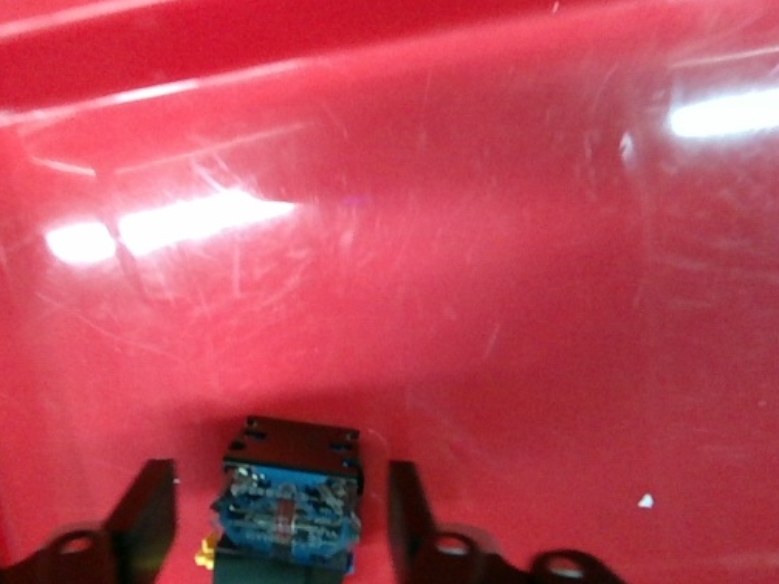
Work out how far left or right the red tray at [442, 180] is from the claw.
Right: 4.2 centimeters
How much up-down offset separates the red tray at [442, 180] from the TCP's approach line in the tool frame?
Up: 9.0 centimeters
